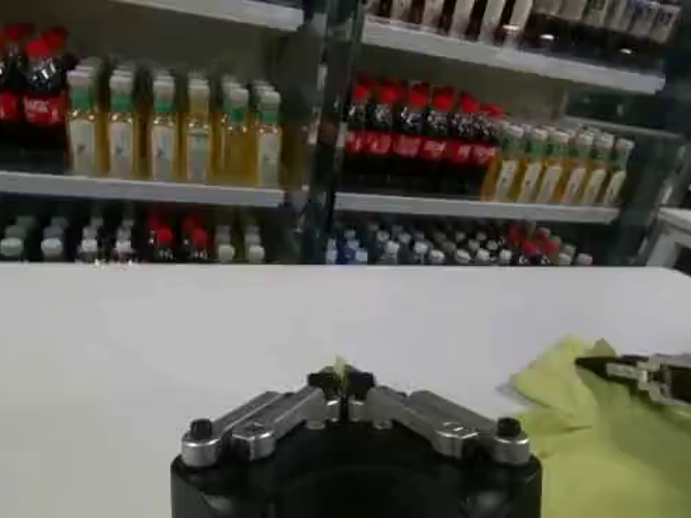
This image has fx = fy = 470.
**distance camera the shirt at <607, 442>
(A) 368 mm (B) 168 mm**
(A) 368 mm

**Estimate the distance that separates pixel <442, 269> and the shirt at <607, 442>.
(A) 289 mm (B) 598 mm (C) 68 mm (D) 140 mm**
(A) 289 mm

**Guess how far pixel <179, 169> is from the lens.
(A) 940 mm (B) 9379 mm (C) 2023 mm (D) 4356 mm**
(A) 940 mm

